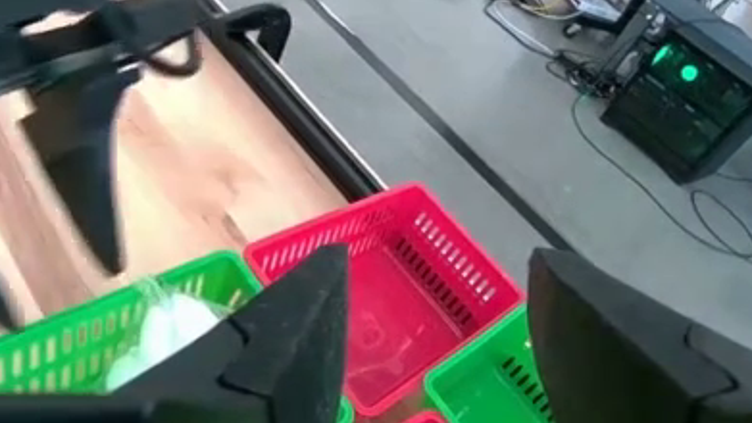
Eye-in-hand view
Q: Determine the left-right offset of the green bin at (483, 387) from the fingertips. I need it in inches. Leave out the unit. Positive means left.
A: -2.2
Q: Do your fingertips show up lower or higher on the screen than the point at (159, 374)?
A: higher
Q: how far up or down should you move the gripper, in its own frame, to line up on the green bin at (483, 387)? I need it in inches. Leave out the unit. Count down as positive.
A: 8.8
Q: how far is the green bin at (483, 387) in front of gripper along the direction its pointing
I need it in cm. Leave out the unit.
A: 23.2
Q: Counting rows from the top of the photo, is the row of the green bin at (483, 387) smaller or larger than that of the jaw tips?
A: larger
